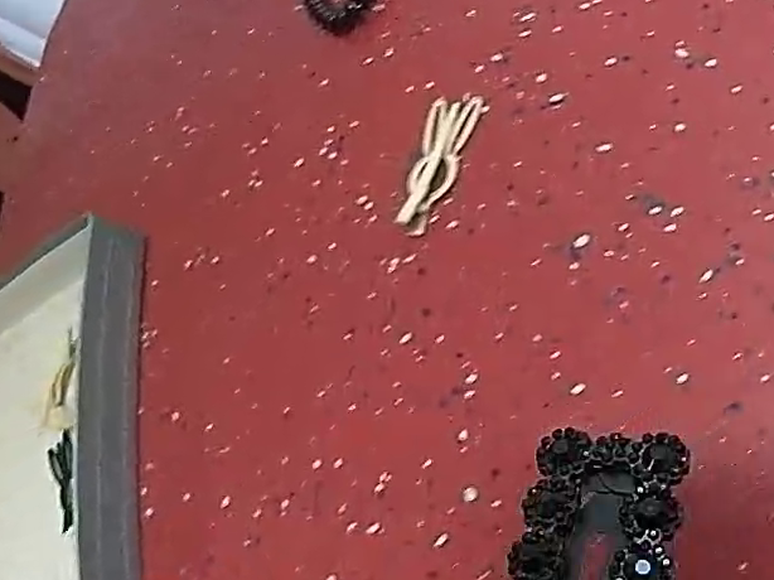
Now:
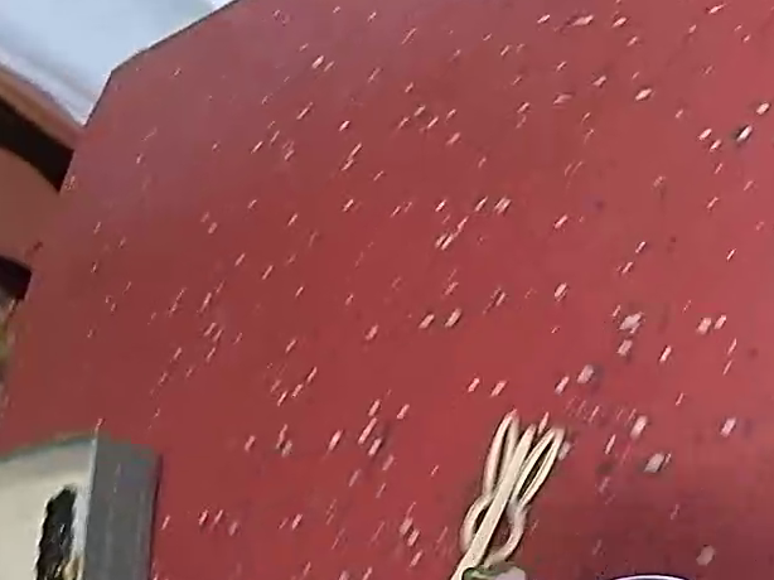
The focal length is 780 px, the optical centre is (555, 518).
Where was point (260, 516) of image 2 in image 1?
[237, 241]
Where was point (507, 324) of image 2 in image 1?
[431, 44]
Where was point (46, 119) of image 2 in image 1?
[2, 61]
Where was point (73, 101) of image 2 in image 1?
[26, 43]
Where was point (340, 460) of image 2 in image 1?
[304, 175]
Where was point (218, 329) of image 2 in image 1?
[192, 127]
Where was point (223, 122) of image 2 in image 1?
out of view
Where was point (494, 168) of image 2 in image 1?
out of view
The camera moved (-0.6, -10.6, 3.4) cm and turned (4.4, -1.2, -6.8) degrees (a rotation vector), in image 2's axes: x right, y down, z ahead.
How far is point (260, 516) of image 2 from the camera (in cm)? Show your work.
Match in image 1: (237, 241)
Lens distortion: too large to triangulate
Depth by eye ~ 26.7 cm
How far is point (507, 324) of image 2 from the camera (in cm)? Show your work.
Match in image 1: (431, 44)
Lens distortion: too large to triangulate
Depth by eye ~ 23.7 cm
